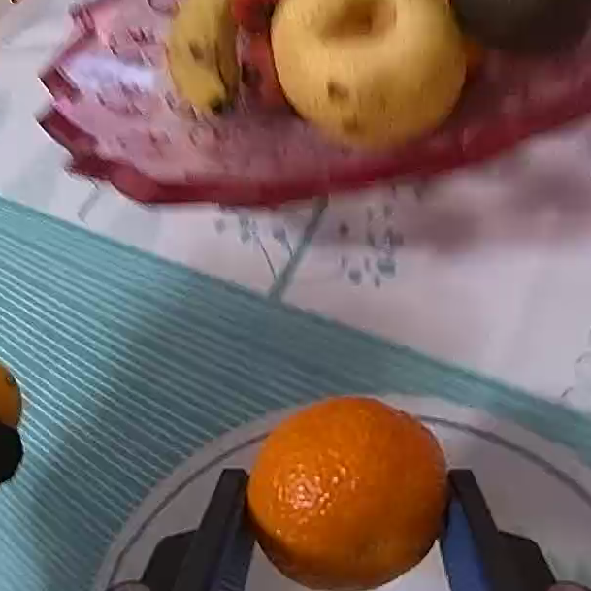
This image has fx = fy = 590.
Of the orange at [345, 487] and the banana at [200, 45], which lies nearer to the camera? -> The orange
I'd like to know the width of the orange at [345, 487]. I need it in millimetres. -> About 39 mm
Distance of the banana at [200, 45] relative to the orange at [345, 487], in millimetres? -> About 205 mm
